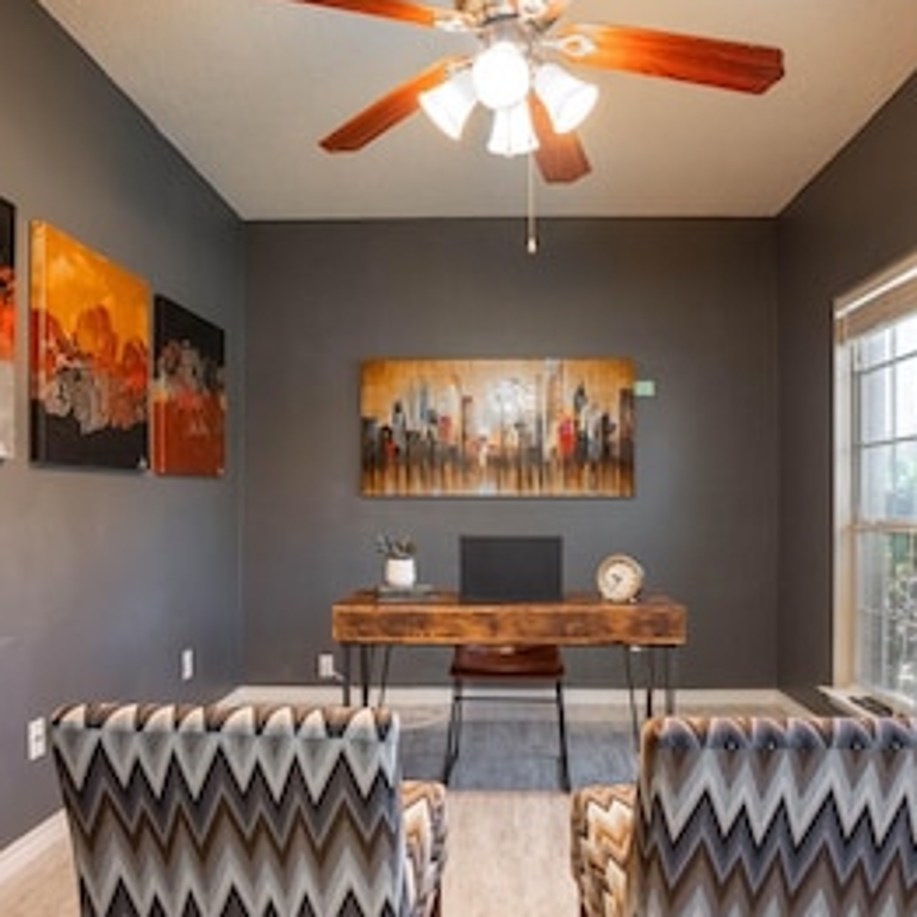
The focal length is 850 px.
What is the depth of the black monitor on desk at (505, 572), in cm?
331.8
